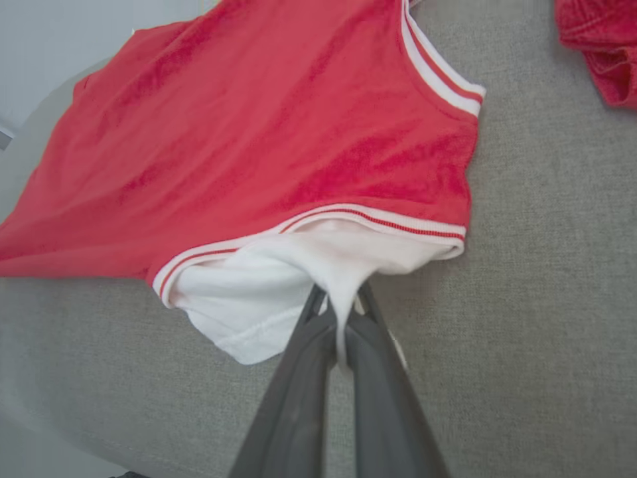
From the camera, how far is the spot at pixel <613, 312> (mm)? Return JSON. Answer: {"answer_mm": 111}
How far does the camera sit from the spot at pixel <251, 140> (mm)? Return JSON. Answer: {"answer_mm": 212}
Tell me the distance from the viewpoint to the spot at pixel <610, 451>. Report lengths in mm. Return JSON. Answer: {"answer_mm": 103}
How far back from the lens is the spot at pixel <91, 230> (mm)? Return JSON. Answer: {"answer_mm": 257}
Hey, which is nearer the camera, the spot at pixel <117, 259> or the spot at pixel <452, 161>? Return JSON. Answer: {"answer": "spot at pixel <452, 161>"}
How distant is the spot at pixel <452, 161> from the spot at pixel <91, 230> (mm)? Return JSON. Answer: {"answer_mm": 258}
